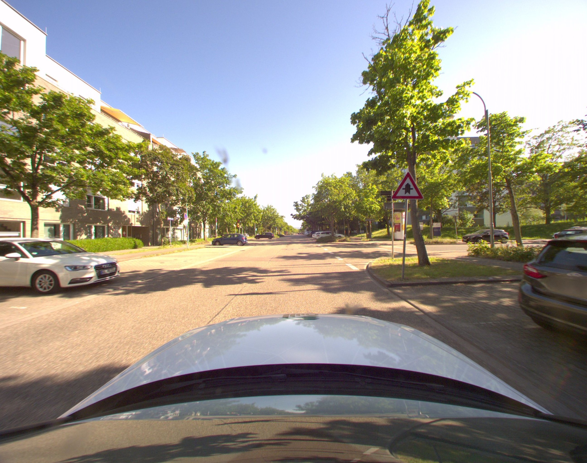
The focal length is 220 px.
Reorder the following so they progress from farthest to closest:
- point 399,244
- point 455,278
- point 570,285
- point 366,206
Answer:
1. point 366,206
2. point 399,244
3. point 455,278
4. point 570,285

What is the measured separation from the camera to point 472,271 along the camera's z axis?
6726mm

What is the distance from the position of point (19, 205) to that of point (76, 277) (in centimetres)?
1452

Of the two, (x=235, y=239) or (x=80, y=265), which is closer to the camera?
(x=80, y=265)

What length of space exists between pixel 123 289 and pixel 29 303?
170 cm

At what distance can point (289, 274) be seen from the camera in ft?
25.4

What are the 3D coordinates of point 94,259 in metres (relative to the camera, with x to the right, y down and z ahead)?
(-5.94, 0.86, 6.41)

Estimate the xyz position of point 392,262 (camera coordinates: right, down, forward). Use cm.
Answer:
(414, 139, 957)

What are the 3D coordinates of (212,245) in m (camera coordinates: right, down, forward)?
(-9.70, 1.72, 25.05)

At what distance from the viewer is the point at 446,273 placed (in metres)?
6.52

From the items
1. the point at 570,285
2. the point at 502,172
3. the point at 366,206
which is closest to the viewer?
the point at 570,285

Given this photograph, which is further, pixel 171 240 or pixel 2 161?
pixel 171 240

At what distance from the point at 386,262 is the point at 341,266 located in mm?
1951

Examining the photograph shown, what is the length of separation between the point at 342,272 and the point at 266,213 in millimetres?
68816

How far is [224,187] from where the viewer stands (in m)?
27.7

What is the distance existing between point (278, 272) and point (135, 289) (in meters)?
4.31

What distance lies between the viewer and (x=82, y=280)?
5999 millimetres

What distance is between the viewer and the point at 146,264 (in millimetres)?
10988

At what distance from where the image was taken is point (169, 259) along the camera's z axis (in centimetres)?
1293

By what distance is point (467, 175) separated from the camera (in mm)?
14611

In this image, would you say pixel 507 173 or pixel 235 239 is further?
pixel 235 239

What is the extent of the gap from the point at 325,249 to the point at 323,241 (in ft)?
36.8

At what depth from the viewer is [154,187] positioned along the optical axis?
692 inches
